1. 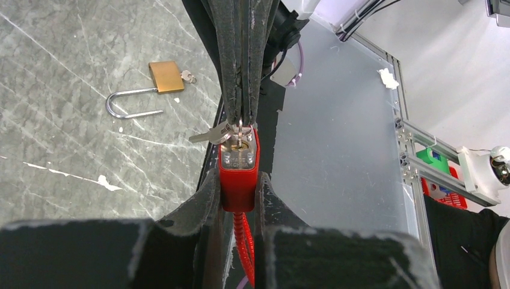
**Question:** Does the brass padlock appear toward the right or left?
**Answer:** left

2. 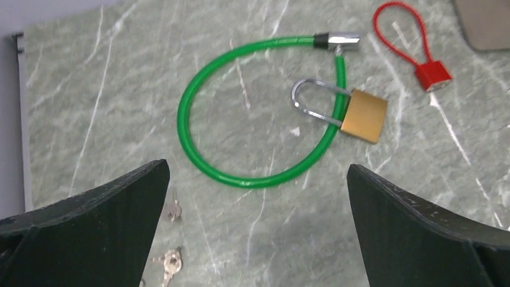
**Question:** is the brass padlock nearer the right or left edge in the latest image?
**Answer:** right

